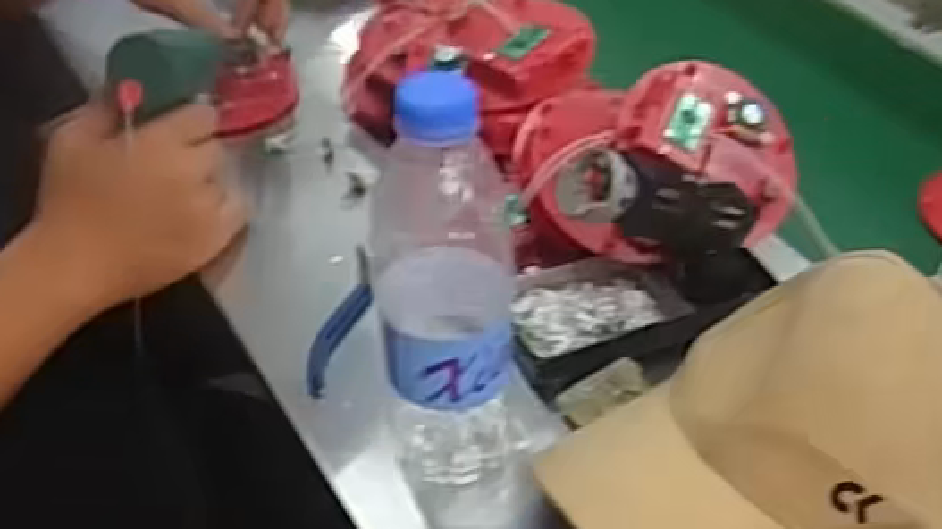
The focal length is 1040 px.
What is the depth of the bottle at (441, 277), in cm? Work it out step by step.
Endpoints: (438, 68), (443, 484)
True size: about 19.6 cm
Apparent size = sqrt((443 - 438)^2 + (484 - 68)^2) = 416 px
Depth = focal length * true size / apparent size = 1040 * 19.6 / 416 = 49.0 cm
